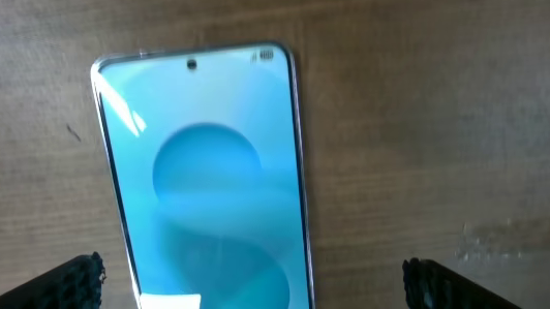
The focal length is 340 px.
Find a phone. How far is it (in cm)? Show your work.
Location: (199, 105)
Edges: (119, 206), (304, 190)
Span in pixels = sqrt((304 - 119)**2 + (206 - 190)**2) = 186 px
True span ~ 7.3 cm
Distance from the camera = focal length * true span / span in pixels = 340 * 7.3 / 186 = 13.3 cm
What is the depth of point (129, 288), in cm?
13.9
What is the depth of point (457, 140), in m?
0.136
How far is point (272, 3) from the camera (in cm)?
12.2
